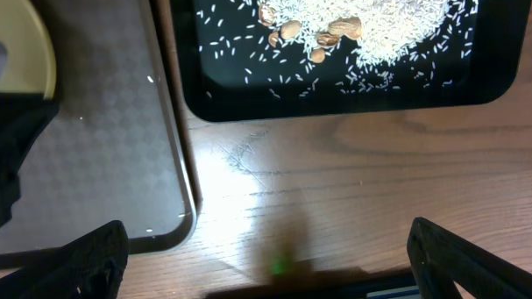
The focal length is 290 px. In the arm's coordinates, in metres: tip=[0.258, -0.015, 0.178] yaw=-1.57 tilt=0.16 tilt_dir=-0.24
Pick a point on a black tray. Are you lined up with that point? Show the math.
Black tray: pixel (481, 74)
Spot straight below the gripper: (255, 122)
Gap right in the image ≈ 0.208 m
Gap up in the image ≈ 0.048 m
Image right, in the arm's axes = (cos(yaw), sin(yaw)) = (cos(-1.57), sin(-1.57)) = (0.001, -1.000)
Image up, in the arm's axes = (-sin(yaw), cos(yaw)) = (1.000, 0.001)
Move = gap right × image right + gap up × image up = 0.208 × (0.001, -1.000) + 0.048 × (1.000, 0.001) = (0.048, -0.208) m
New position = tip + move = (0.258, -0.015) + (0.048, -0.208) = (0.306, -0.223) m
Length of the move = √(0.048² + (-0.208)²) = 0.213 m
Lined up (within 0.02 m)? 0.213 ≥ 0.02, so no
